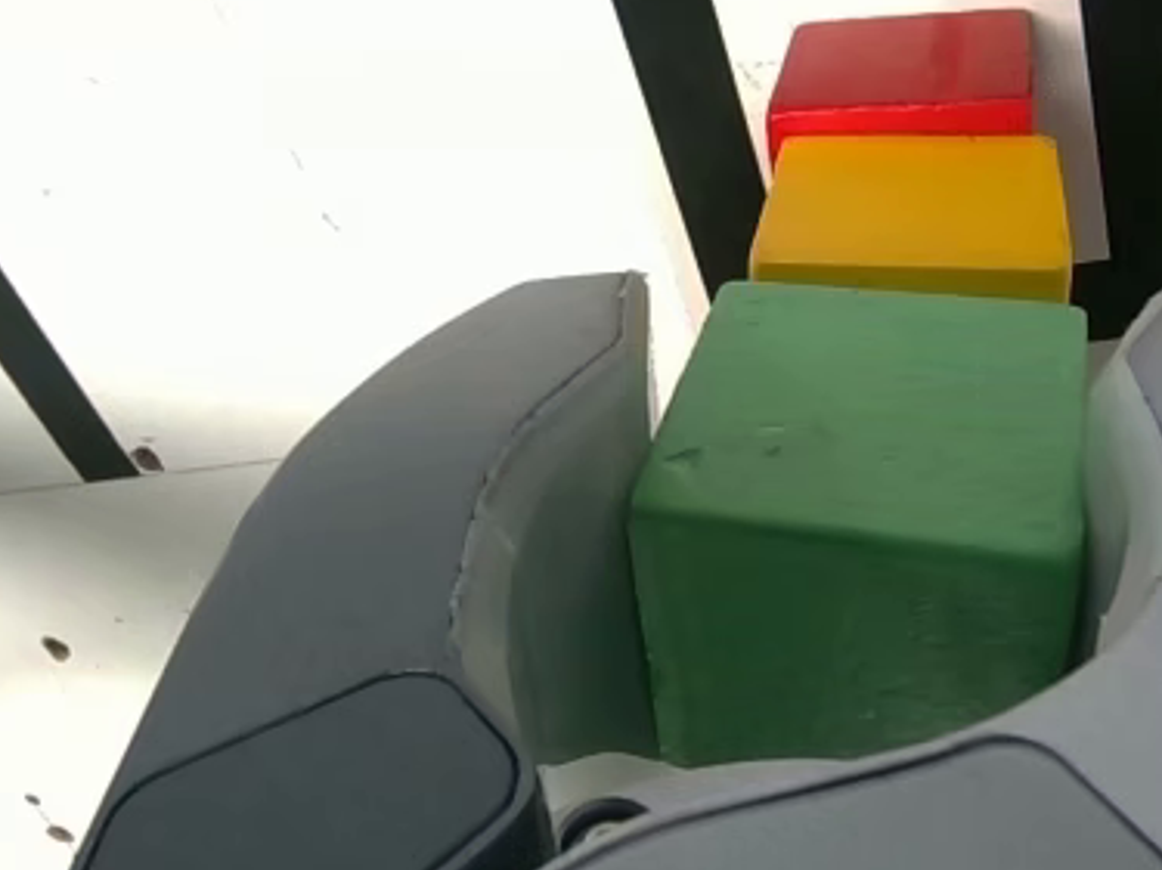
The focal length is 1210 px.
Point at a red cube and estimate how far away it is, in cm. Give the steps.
Position in the image: (912, 72)
Endpoints: (774, 96), (1029, 62)
Apparent span = √((1029 - 774)² + (96 - 62)²) = 257 px
Physical span ≈ 3.9 cm
Depth = focal length × physical span / apparent span = 1210 × 3.9 / 257 = 18.4 cm
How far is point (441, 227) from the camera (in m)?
0.26
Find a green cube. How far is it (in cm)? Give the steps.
Position in the image: (856, 496)
Endpoints: (630, 524), (1082, 524)
Apparent span = 1082 - 630 = 452 px
Physical span ≈ 3.8 cm
Depth = focal length × physical span / apparent span = 1210 × 3.8 / 452 = 10.2 cm
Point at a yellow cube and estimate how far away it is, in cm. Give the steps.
Position in the image: (869, 212)
Endpoints: (771, 199), (1067, 221)
Apparent span = √((1067 - 771)² + (221 - 199)²) = 297 px
Physical span ≈ 3.9 cm
Depth = focal length × physical span / apparent span = 1210 × 3.9 / 297 = 15.9 cm
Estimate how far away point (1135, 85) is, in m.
0.21
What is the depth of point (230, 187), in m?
0.26
